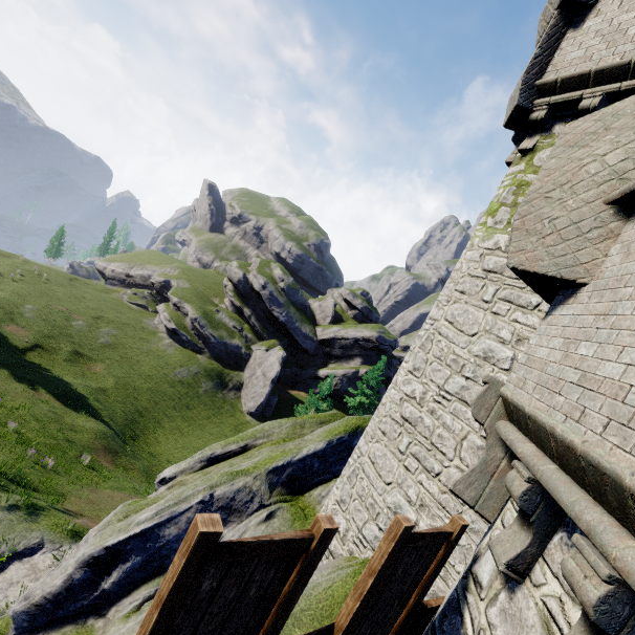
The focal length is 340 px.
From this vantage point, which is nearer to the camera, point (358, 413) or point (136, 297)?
point (358, 413)

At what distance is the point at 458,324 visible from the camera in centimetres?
713

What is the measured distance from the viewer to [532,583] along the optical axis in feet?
8.66

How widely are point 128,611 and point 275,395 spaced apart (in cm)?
3454

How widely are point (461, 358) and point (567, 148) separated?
4119 mm

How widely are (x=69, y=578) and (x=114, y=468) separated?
1706 centimetres

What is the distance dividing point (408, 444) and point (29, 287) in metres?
49.7

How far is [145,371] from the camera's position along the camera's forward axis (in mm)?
38104

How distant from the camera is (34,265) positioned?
156 ft

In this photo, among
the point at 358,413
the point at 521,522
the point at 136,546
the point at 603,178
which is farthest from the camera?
the point at 358,413

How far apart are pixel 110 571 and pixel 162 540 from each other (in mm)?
1444

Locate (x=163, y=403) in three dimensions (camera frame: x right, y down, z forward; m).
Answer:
(-16.37, 9.25, 35.85)

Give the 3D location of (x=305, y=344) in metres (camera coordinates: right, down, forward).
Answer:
(-1.77, 3.99, 49.62)

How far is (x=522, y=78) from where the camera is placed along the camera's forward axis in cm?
718

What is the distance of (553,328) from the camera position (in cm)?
337

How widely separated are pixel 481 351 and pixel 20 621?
12998 mm

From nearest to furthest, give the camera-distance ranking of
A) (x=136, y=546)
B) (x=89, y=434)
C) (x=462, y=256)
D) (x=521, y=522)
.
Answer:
(x=521, y=522)
(x=462, y=256)
(x=136, y=546)
(x=89, y=434)

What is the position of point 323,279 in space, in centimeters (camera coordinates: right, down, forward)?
(133, -862, 7615)

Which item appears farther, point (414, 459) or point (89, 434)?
point (89, 434)

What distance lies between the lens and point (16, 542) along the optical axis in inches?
459

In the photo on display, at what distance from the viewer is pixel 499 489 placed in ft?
11.8

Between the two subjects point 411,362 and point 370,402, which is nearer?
point 411,362

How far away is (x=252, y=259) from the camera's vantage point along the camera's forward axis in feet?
250
